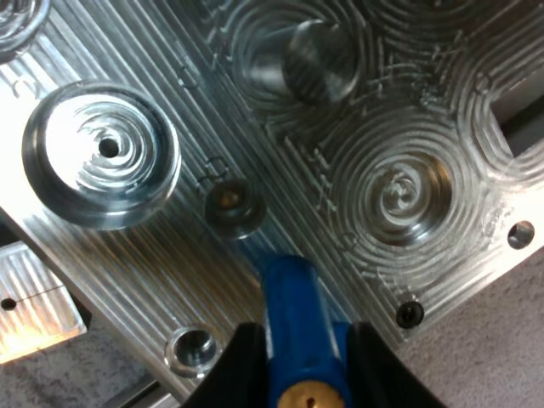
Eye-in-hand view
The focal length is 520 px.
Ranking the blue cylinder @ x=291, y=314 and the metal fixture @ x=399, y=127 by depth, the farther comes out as the metal fixture.
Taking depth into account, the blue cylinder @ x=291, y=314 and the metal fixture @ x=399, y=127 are 7.4 centimeters apart.
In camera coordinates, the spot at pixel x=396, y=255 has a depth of 17.0 centimeters.
